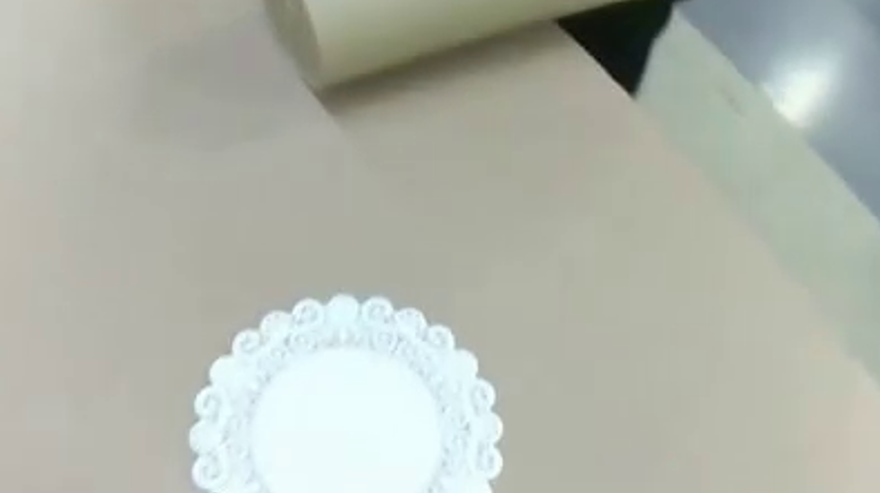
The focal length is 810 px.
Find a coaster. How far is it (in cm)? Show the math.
Pixel: (345, 442)
Opposite edges: (190, 443), (494, 443)
Span in pixels = 494 − 190 = 304 px
Physical span ≈ 9.7 cm
Depth = focal length × physical span ÷ span in pixels = 810 × 9.7 ÷ 304 = 25.8 cm
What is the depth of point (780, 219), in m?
1.497
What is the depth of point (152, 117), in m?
0.304
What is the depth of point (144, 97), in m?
0.309
